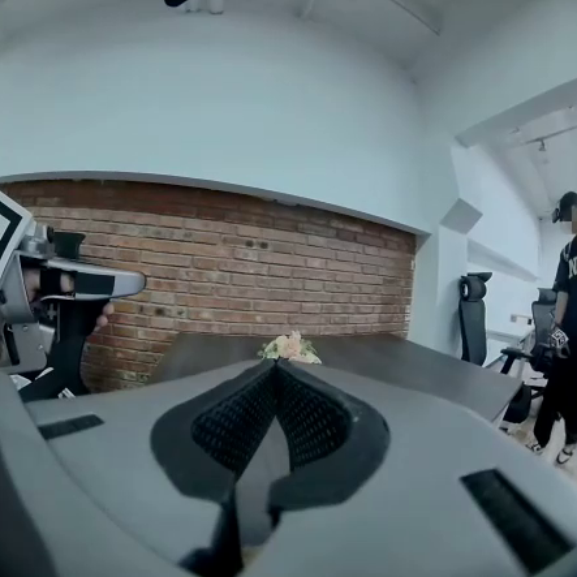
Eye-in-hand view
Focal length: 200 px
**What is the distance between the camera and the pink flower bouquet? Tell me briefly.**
The estimated depth of the pink flower bouquet from the camera is 67 cm.

